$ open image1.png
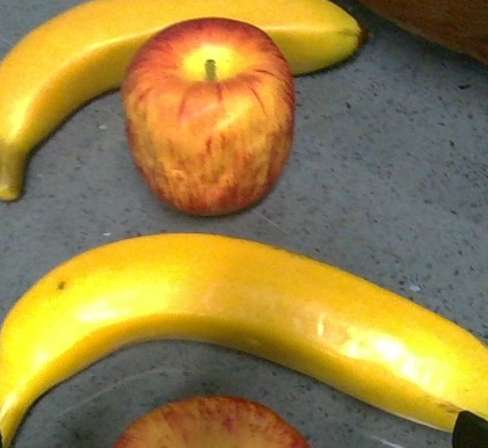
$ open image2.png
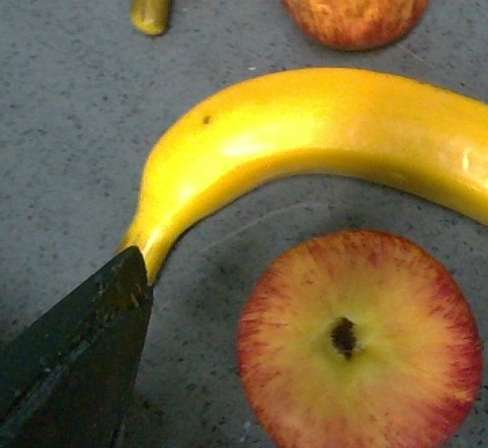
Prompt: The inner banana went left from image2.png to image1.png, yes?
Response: yes

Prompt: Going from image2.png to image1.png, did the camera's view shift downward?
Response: no

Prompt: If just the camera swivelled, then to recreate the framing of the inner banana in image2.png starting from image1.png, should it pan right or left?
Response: left

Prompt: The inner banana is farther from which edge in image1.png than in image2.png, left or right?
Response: right

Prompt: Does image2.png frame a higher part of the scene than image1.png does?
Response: no

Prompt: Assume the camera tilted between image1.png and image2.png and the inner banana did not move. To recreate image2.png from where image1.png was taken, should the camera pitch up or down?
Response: down

